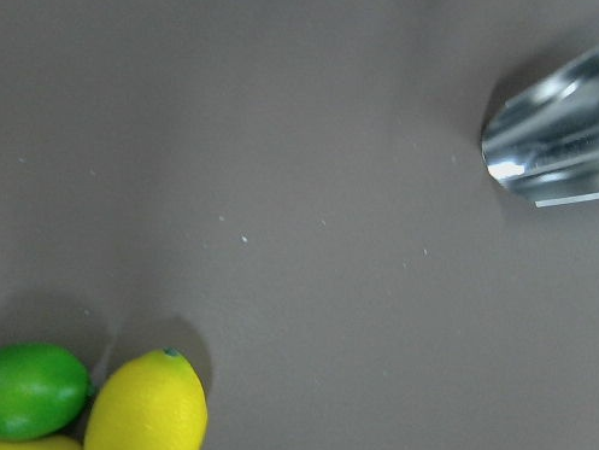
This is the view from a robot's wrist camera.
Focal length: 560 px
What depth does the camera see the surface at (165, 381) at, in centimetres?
Estimated at 31.1 centimetres.
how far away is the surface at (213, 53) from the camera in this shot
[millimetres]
Around 328 millimetres.
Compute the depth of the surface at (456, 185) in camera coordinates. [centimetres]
Its depth is about 35.9 centimetres.
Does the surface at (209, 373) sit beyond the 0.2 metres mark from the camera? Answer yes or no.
yes
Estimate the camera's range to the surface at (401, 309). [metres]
Roughly 0.369 metres.
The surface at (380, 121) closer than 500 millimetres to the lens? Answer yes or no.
yes
